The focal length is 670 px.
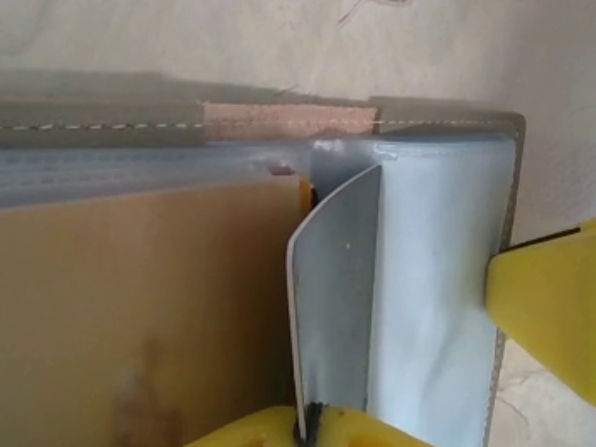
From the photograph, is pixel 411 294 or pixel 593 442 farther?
pixel 593 442

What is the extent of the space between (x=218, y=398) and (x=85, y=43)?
5.9 cm

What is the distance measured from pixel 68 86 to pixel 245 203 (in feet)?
0.110

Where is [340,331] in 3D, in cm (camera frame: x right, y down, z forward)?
(0.7, 1.9, 11.8)

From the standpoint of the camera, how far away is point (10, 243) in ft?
0.261

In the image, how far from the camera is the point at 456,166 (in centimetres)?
14.3

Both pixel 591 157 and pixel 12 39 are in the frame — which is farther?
pixel 591 157

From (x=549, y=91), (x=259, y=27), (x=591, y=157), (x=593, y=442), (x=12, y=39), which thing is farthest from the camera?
(x=593, y=442)

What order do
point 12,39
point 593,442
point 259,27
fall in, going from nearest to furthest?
point 12,39
point 259,27
point 593,442

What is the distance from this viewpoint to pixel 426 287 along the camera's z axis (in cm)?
14.3

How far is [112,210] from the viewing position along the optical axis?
3.48 inches

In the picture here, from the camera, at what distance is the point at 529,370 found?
0.662 feet

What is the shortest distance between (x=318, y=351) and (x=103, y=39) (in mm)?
57

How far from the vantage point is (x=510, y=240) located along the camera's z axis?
0.176m

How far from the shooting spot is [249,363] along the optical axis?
0.113 metres

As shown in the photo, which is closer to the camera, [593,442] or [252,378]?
[252,378]

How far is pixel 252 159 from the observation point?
0.343 ft

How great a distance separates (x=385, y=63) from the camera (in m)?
0.125

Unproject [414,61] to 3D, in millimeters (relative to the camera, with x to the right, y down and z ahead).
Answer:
(23, -32, 131)

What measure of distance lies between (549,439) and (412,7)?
16.4 cm

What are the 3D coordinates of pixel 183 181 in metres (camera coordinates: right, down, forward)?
(-0.017, -0.006, 0.096)

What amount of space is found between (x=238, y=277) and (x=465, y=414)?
92mm
